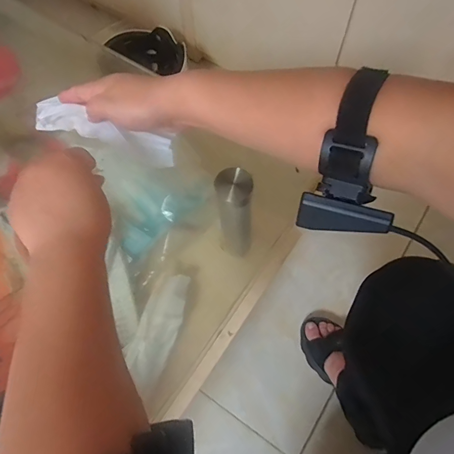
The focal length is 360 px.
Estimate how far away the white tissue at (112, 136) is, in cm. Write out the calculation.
Opposite edges: (36, 109), (173, 153)
True span ~ 14.6 cm
Span in pixels = sqrt((173 - 36)**2 + (153 - 109)**2) = 144 px
Distance = focal length * true span / span in pixels = 360 * 14.6 / 144 = 36.5 cm
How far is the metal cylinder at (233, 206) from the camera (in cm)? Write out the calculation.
Opposite edges: (234, 167), (234, 254)
True span ~ 10.6 cm
Span in pixels = 254 - 167 = 87 px
Distance = focal length * true span / span in pixels = 360 * 10.6 / 87 = 43.9 cm
